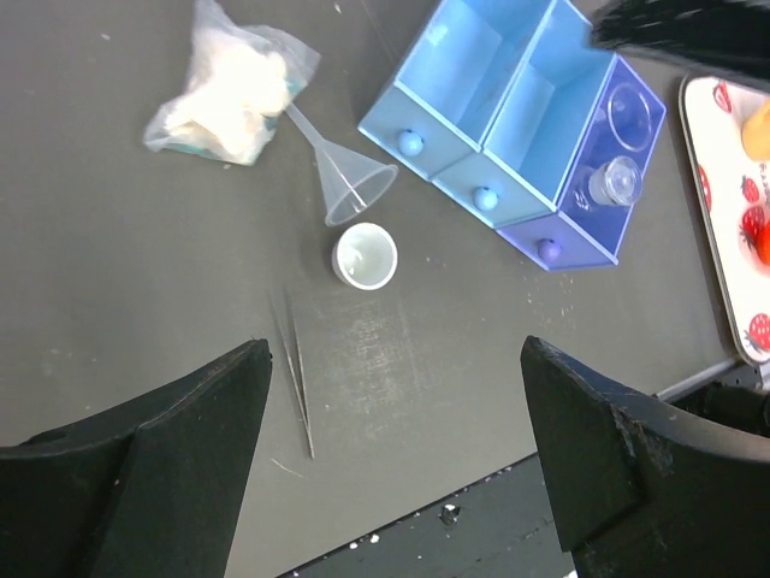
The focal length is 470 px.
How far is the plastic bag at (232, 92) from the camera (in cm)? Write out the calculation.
Physical size ≈ 9.3 cm
Opposite edges: (207, 157), (259, 26)
Apparent size = √((259 − 207)² + (157 − 26)²) = 141 px
Distance = focal length × physical size ÷ apparent size = 470 × 9.3 ÷ 141 = 31.0 cm
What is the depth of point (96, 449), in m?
0.065
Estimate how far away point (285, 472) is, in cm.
33.0
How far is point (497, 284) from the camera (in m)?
0.419
